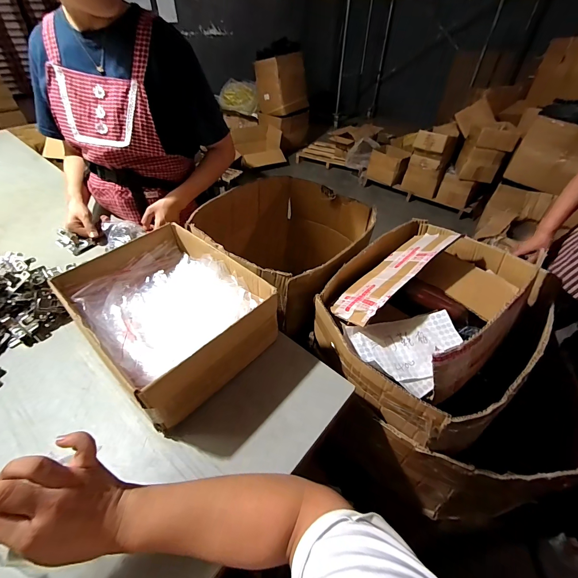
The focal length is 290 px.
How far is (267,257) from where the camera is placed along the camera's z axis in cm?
112.6

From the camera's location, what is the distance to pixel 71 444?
295 mm

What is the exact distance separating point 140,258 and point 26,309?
0.25 meters

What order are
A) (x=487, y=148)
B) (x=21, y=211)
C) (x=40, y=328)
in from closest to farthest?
(x=40, y=328), (x=21, y=211), (x=487, y=148)

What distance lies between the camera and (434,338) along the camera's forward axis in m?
0.57

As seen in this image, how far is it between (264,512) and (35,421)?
0.40 m

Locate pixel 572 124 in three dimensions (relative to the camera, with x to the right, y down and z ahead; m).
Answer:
(1.729, -1.005, 1.743)

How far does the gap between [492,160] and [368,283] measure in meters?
2.27

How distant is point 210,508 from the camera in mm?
311

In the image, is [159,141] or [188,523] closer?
[188,523]

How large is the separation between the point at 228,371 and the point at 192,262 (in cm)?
27.3

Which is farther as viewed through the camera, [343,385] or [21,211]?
[21,211]

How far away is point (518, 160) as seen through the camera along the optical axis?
2052 mm

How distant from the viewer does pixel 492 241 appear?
6.284 feet

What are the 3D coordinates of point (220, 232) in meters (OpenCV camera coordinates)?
(-0.210, -0.174, 0.879)

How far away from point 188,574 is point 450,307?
68.3 centimetres

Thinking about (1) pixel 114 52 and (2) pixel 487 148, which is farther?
(2) pixel 487 148

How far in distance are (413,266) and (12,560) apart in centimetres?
73.7

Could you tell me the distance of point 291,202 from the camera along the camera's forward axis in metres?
1.03

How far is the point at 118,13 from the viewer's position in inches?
24.16

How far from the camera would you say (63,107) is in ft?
2.29

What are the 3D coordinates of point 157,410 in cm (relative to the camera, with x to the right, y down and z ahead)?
(-17.7, 16.4, 38.6)

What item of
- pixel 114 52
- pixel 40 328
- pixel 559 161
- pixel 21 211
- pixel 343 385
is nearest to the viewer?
pixel 343 385
